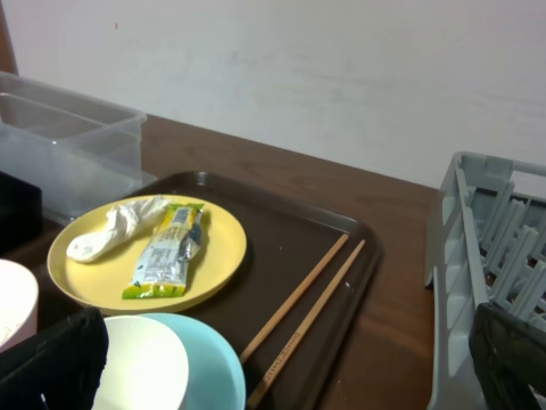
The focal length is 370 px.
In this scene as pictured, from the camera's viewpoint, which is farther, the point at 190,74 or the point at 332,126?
the point at 190,74

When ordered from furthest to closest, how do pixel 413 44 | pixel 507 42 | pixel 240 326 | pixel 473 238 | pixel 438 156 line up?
1. pixel 438 156
2. pixel 413 44
3. pixel 507 42
4. pixel 240 326
5. pixel 473 238

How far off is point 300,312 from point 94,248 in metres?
0.205

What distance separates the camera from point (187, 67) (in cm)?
69.1

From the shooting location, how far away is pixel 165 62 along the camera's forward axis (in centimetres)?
70.6

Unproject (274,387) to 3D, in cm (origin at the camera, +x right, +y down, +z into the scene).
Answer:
(0.1, 13.0, 26.3)

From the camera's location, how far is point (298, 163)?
24.40 inches

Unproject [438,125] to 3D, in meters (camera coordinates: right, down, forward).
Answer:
(0.246, -0.117, 0.540)

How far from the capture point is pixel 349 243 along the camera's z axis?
425mm

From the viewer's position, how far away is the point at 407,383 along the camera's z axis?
0.276 m

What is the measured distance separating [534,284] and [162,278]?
30.0cm

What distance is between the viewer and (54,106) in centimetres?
54.2

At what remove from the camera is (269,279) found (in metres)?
0.363

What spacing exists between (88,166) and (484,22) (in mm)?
518

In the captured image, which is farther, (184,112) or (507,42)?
(184,112)

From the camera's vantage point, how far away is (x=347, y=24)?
1.766 ft

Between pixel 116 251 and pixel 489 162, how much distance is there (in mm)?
434
